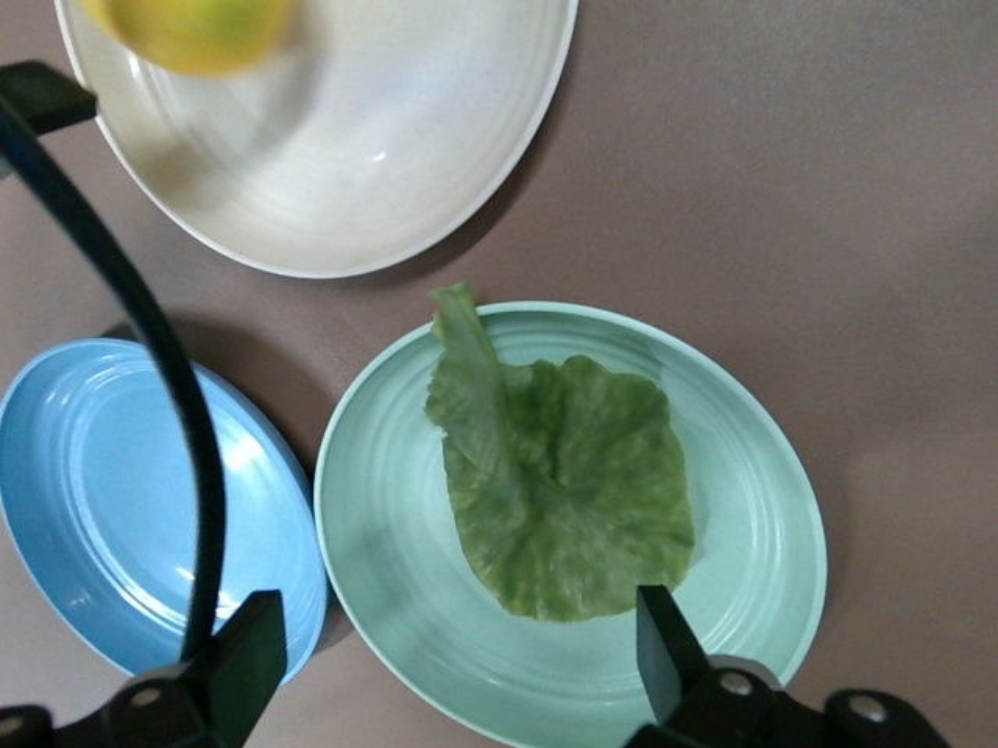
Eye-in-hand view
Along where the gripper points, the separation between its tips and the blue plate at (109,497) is 15.9 cm.
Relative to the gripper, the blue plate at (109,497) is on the left.
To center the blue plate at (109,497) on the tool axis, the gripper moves 20.0 cm left and 2.4 cm down.
